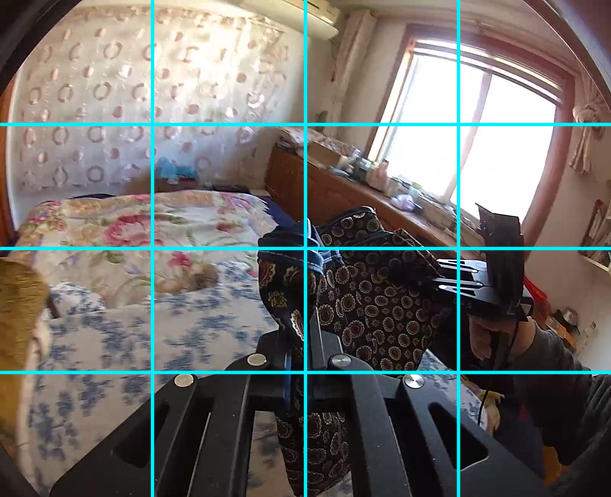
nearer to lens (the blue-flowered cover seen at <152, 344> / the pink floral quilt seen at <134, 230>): the blue-flowered cover
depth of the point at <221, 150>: 181.1 cm
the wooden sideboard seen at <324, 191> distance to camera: 174.2 cm
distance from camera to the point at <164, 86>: 118.8 cm
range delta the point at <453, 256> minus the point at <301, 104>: -85.0 cm
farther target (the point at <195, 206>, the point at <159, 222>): the point at <195, 206>
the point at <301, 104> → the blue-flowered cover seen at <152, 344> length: 236.8 cm
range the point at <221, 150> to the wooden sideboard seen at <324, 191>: 96.5 cm
